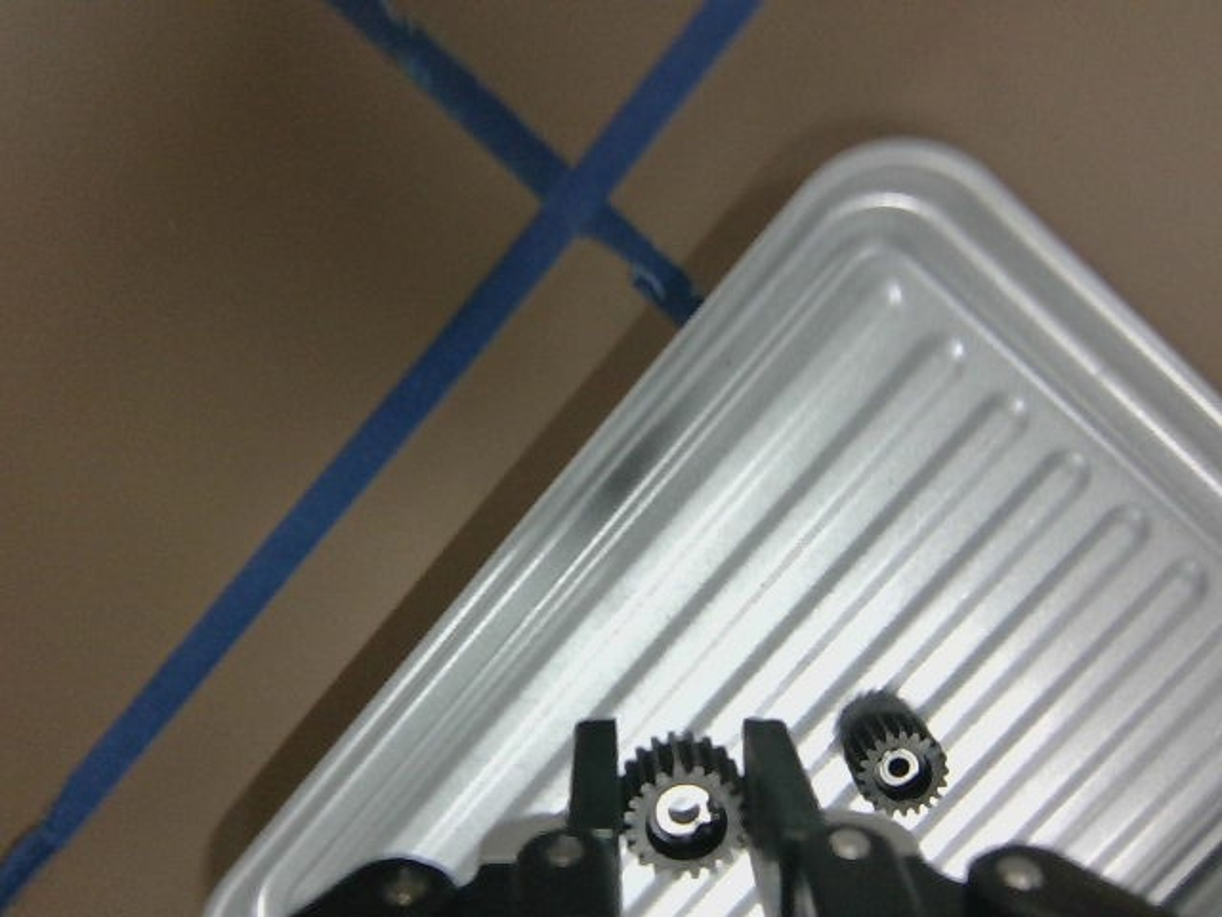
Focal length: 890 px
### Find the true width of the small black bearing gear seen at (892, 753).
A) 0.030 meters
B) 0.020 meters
B

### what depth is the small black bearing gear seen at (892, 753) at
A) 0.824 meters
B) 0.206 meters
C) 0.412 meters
B

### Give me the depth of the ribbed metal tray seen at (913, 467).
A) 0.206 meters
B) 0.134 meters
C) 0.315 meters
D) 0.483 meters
A

